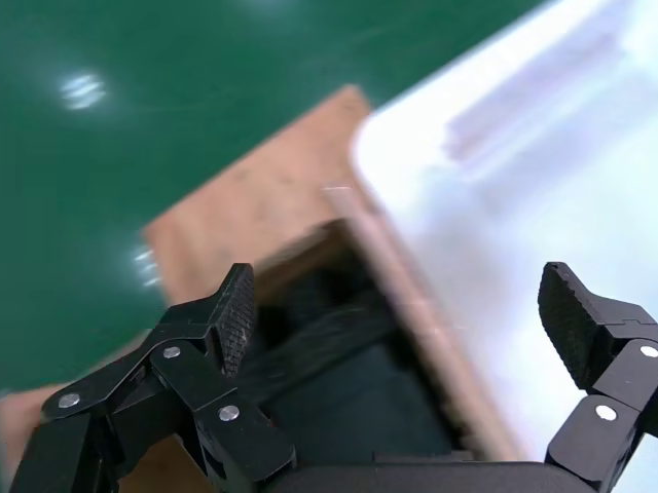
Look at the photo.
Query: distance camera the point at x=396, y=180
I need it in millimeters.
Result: 401
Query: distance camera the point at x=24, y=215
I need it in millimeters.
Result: 562
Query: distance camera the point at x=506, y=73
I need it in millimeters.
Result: 371
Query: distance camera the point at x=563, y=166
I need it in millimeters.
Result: 369
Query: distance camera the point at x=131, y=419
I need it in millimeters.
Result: 99
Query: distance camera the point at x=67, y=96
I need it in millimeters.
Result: 557
